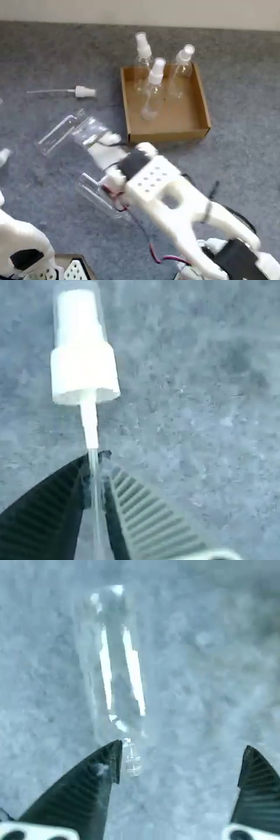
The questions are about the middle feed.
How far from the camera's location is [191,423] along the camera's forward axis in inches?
6.09

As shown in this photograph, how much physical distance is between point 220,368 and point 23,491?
10.8 cm

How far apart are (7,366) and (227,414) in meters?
0.096

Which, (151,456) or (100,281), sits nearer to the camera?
(100,281)

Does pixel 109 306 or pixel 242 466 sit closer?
pixel 109 306

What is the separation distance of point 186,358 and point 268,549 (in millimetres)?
123

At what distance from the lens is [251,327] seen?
13.7cm

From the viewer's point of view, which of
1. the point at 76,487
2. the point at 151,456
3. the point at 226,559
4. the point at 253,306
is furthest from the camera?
the point at 151,456

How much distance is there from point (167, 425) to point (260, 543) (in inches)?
3.67

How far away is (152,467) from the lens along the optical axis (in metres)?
0.164

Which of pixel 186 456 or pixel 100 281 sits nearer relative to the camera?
pixel 100 281

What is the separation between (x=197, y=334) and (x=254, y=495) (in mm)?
90

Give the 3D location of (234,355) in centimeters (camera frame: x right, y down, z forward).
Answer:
(3.8, -2.6, 14.2)

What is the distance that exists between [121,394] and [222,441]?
0.053 meters

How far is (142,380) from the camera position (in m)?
0.143

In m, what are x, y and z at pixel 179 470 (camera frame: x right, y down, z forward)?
(0.019, 0.024, 0.166)

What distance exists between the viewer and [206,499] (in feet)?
0.576

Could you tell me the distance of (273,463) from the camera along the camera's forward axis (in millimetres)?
169

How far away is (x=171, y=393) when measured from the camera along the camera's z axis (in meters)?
0.147

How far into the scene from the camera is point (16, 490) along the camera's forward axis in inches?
6.41

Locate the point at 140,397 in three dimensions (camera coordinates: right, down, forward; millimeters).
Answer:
(0, -10, 146)

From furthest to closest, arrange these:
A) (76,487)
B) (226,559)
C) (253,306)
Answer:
1. (253,306)
2. (76,487)
3. (226,559)

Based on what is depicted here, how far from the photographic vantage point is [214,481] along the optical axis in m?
0.171
